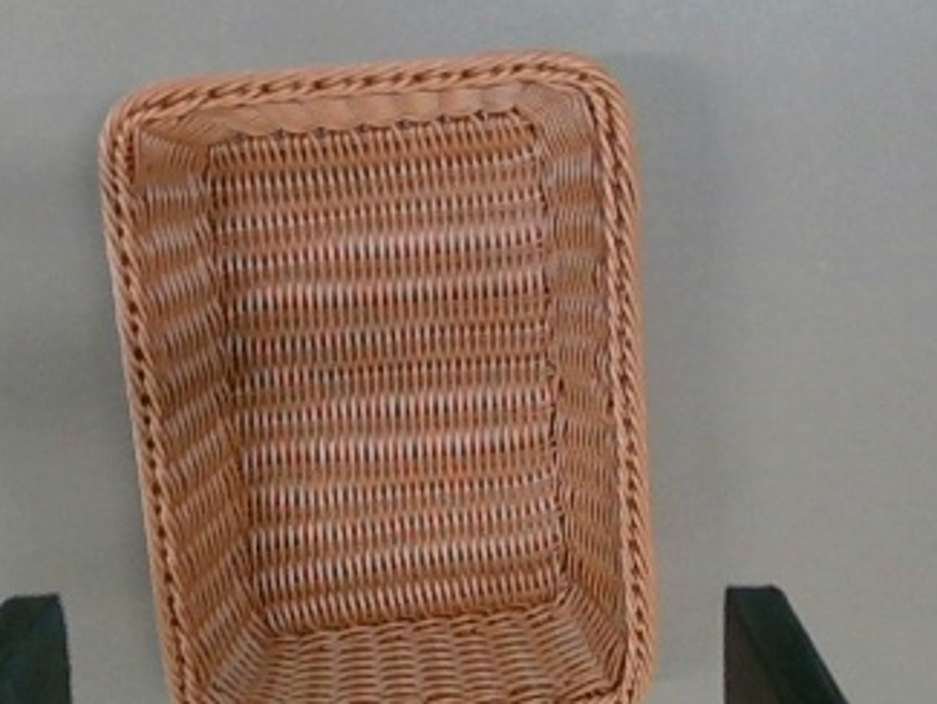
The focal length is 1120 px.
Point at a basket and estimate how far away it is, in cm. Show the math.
Position in the image: (379, 258)
Edge pixels: (136, 424), (642, 382)
Apparent span = √((642 - 136)² + (424 - 382)²) = 508 px
Real span ≈ 24.1 cm
Depth = focal length × real span / apparent span = 1120 × 24.1 / 508 = 53.1 cm
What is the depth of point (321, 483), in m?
0.59
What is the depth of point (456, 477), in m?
0.59
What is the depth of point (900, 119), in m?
0.57
